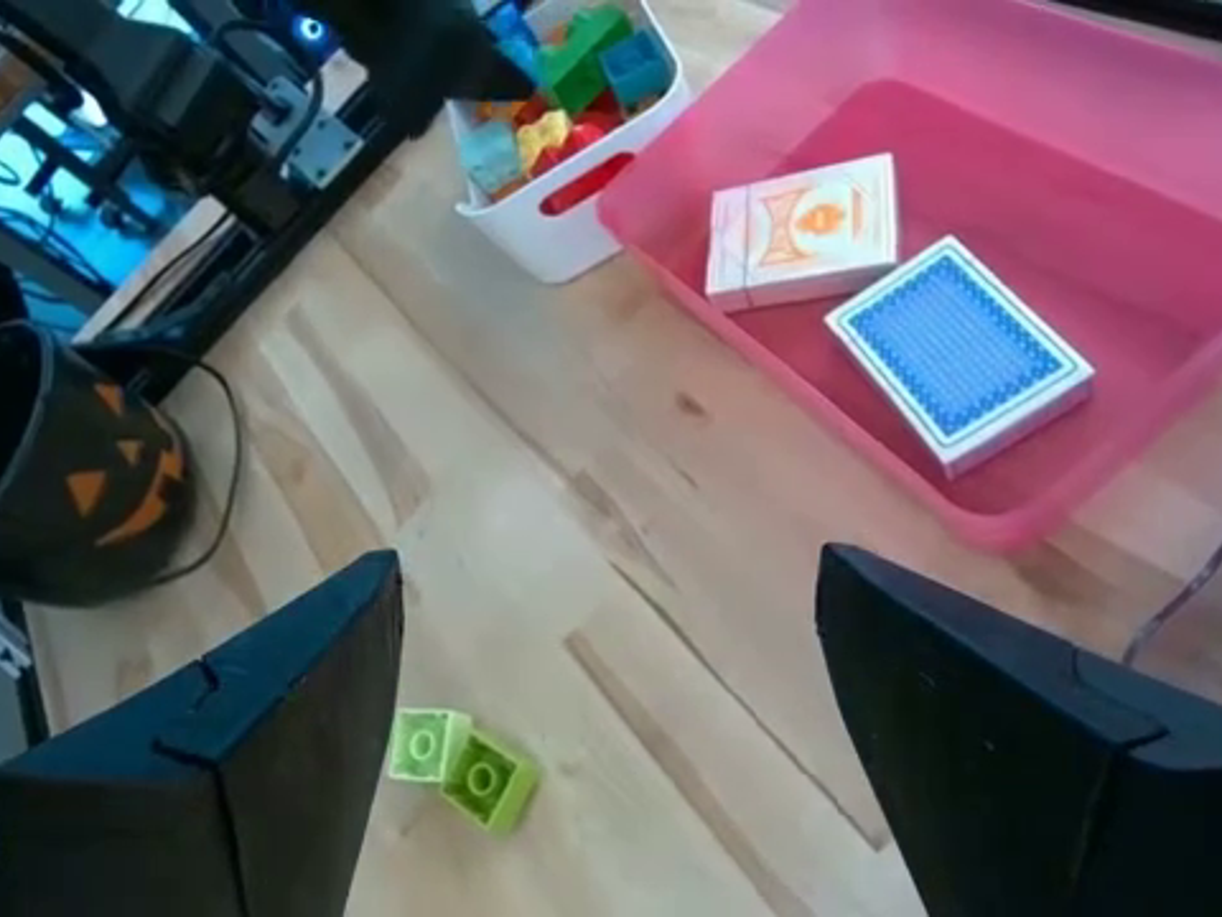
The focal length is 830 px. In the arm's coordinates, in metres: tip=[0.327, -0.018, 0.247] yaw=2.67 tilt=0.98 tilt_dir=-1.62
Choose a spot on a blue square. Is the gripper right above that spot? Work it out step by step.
Blue square: at (968, 357)
Where the gripper would land: (949, 793)
Gap right in the picture ≈ 0.045 m
Gap up in the picture ≈ 0.163 m
Picture right, in the arm's axes = (cos(yaw), sin(yaw)) = (cos(2.67), sin(2.67)) = (-0.891, 0.454)
Picture up, in the arm's axes = (-sin(yaw), cos(yaw)) = (-0.454, -0.891)
Move = gap right × picture right + gap up × picture up = 0.045 × (-0.891, 0.454) + 0.163 × (-0.454, -0.891) = (-0.114, -0.125) m
Goal = tip + move = (0.327, -0.018) + (-0.114, -0.125) = (0.213, -0.143) m
Distance to move = √((-0.114)² + (-0.125)²) = 0.169 m
Lined up (within 0.02 m)? 0.169 ≥ 0.02, so no
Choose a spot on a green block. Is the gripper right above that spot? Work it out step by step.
Green block: at (487, 788)
Where the gripper would land: (949, 793)
Gap right in the picture ≈ -0.183 m
Gap up in the picture ≈ 0.010 m
Picture right, in the arm's axes = (cos(yaw), sin(yaw)) = (cos(2.67), sin(2.67)) = (-0.891, 0.454)
Picture up, in the arm's axes = (-sin(yaw), cos(yaw)) = (-0.454, -0.891)
Move = gap right × picture right + gap up × picture up = -0.183 × (-0.891, 0.454) + 0.010 × (-0.454, -0.891) = (0.159, -0.092) m
Goal = tip + move = (0.327, -0.018) + (0.159, -0.092) = (0.486, -0.110) m
Distance to move = √(0.159² + (-0.092)²) = 0.184 m
Lined up (within 0.02 m)? 0.184 ≥ 0.02, so no
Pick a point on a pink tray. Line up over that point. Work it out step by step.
Pink tray: at (1139, 174)
Where the gripper would land: (949, 793)
Gap right in the picture ≈ 0.130 m
Gap up in the picture ≈ 0.243 m
Picture right, in the arm's axes = (cos(yaw), sin(yaw)) = (cos(2.67), sin(2.67)) = (-0.891, 0.454)
Picture up, in the arm's axes = (-sin(yaw), cos(yaw)) = (-0.454, -0.891)
Move = gap right × picture right + gap up × picture up = 0.130 × (-0.891, 0.454) + 0.243 × (-0.454, -0.891) = (-0.226, -0.157) m
Goal = tip + move = (0.327, -0.018) + (-0.226, -0.157) = (0.101, -0.175) m
Distance to move = √((-0.226)² + (-0.157)²) = 0.275 m
Lined up before the move (within 0.02 m)? 0.275 ≥ 0.02, so no
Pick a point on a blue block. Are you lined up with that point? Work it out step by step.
Blue block: at (635, 59)
Where the gripper would land: (949, 793)
Gap right in the picture ≈ -0.076 m
Gap up in the picture ≈ 0.393 m
Picture right, in the arm's axes = (cos(yaw), sin(yaw)) = (cos(2.67), sin(2.67)) = (-0.891, 0.454)
Picture up, in the arm's axes = (-sin(yaw), cos(yaw)) = (-0.454, -0.891)
Move = gap right × picture right + gap up × picture up = -0.076 × (-0.891, 0.454) + 0.393 × (-0.454, -0.891) = (-0.111, -0.385) m
Goal = tip + move = (0.327, -0.018) + (-0.111, -0.385) = (0.216, -0.403) m
Distance to move = √((-0.111)² + (-0.385)²) = 0.401 m
Lined up (within 0.02 m)? 0.401 ≥ 0.02, so no
